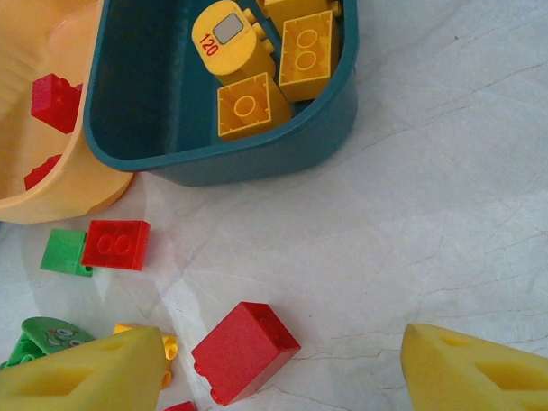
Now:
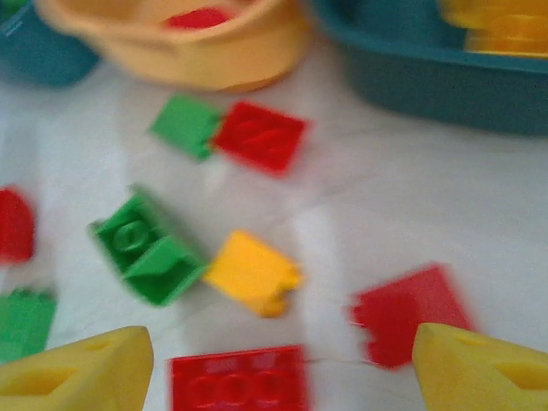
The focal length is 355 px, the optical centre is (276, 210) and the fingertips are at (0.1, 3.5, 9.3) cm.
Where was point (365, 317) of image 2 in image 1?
[202, 368]
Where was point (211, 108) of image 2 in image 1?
[82, 231]
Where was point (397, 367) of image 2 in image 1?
[231, 402]
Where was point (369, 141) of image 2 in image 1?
[201, 215]
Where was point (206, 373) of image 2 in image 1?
out of view
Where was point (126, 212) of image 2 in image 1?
[23, 346]
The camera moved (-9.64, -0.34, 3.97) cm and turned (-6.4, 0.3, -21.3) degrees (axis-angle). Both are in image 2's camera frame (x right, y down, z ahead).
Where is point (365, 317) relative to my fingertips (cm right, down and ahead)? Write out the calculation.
Match in image 1: (202, 368)
Lens distortion: small
Corrected for the turn = (202, 368) rotated by (6.4, -0.3, 21.3) degrees = (159, 288)
Shift in x = 159 - 365 = -206 px
Pixels from centre = 159 - 276 = -117 px
Depth = (focal length * move right - pixels from centre * move ahead) / shift = (355 * (-9.64) - (-117) * 3.97) / (-206) = (-3422.2 - (-464.49)) / (-206) = -2957.71 / (-206) = 14.4 cm
Right of the camera = (x - centre x) * depth / focal length = (365 - 276) * 14.4 / 355 = 3.6 cm
Down from the camera = (y - centre y) * depth / focal length = (317 - 210) * 14.4 / 355 = 4.3 cm
Offset = (right, down, depth) - fingertips = (3.6, 4.3, 14.4) - (0.1, 3.5, 9.3) = (3.5, 0.8, 5.1) cm
Between the fingers? no
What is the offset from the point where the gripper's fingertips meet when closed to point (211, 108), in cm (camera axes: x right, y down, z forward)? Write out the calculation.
Match in image 1: (82, 231)
Lens distortion: small
Corrected for the turn = (82, 231) rotated by (6.4, -0.3, 21.3) degrees = (91, 119)
Shift in x = 91 - 211 = -120 px
Pixels from centre = 91 - 276 = -185 px
Depth = (focal length * move right - pixels from centre * move ahead) / shift = (355 * (-9.64) - (-185) * 3.97) / (-120) = (-3422.2 - (-734.45)) / (-120) = -2687.75 / (-120) = 22.4 cm
Right of the camera = (x - centre x) * depth / focal length = (211 - 276) * 22.4 / 355 = -4.1 cm
Down from the camera = (y - centre y) * depth / focal length = (108 - 210) * 22.4 / 355 = -6.4 cm
Offset = (right, down, depth) - fingertips = (-4.1, -6.4, 22.4) - (0.1, 3.5, 9.3) = (-4.2, -9.9, 13.1) cm
Between the fingers? no
